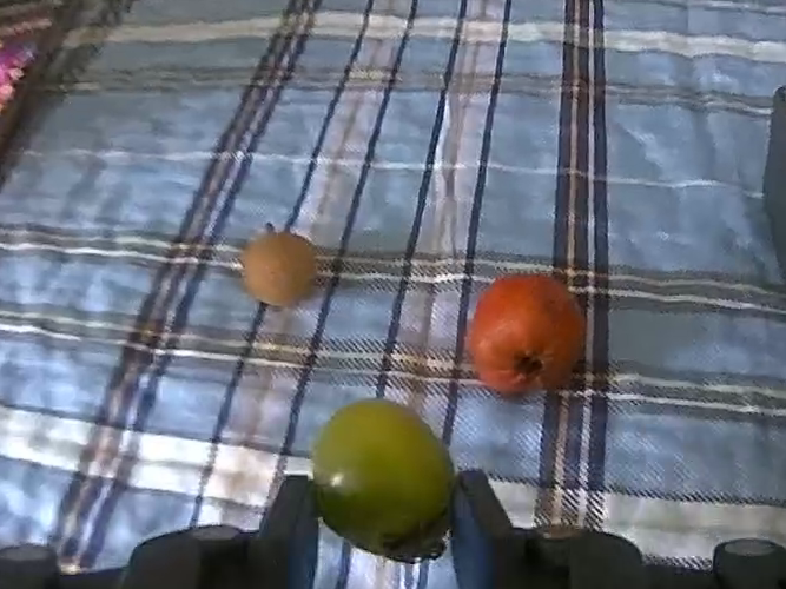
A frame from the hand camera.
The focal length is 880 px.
Operator: how wide would u say the small red fruit located at (529, 325) is
Robot: That'd be about 3.1 cm.
Operator: Is the small tan round fruit located at (281, 262)'s width bigger than 1 cm? (yes/no)
Robot: Yes.
Operator: Which is the more distant of the small tan round fruit located at (281, 262) and the green fruit located at (378, 463)?
Robot: Probably the small tan round fruit.
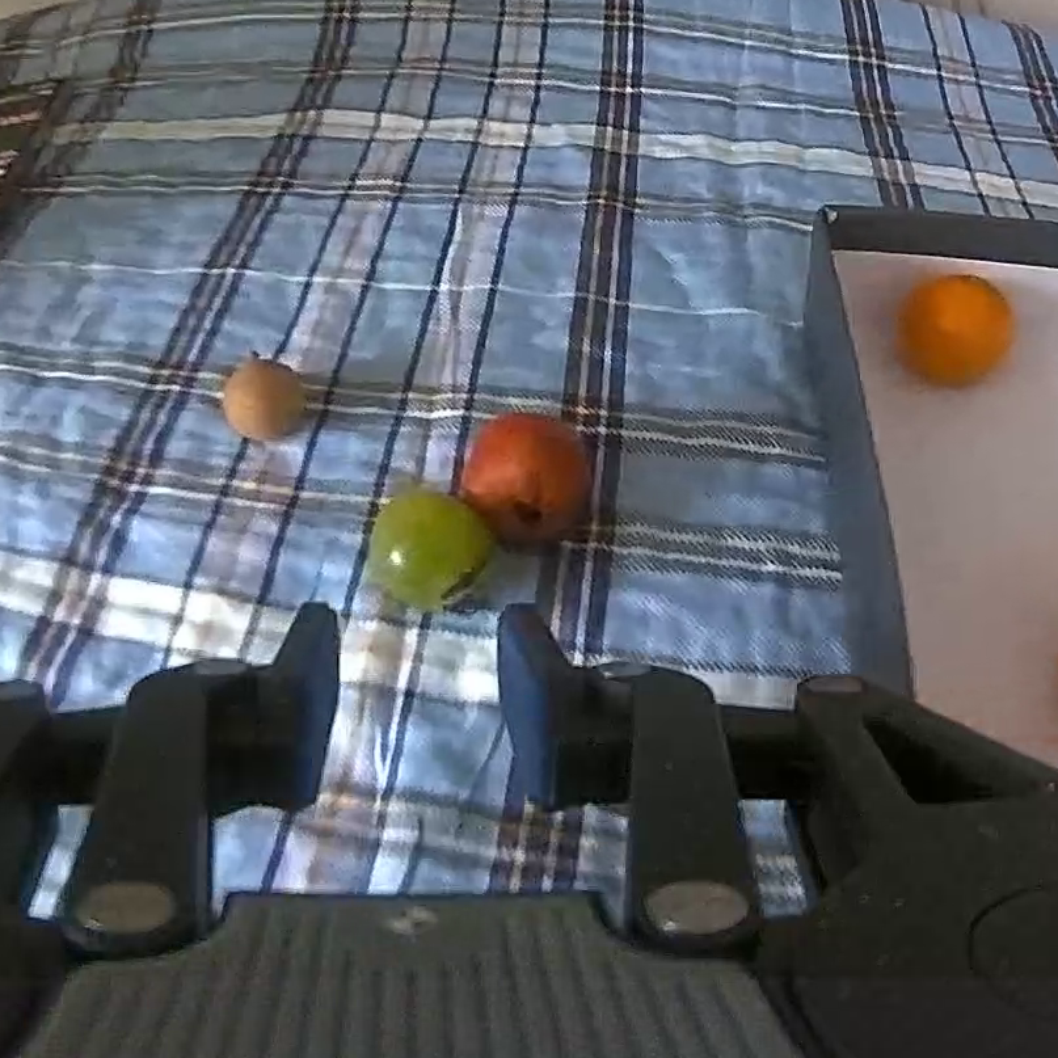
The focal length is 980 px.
Operator: how wide would u say the small brown fruit located at (264, 396) is
Robot: That'd be about 2.4 cm.
Operator: Which is the more distant of the small brown fruit located at (264, 396) and the green fruit located at (431, 544)?
Robot: Probably the small brown fruit.
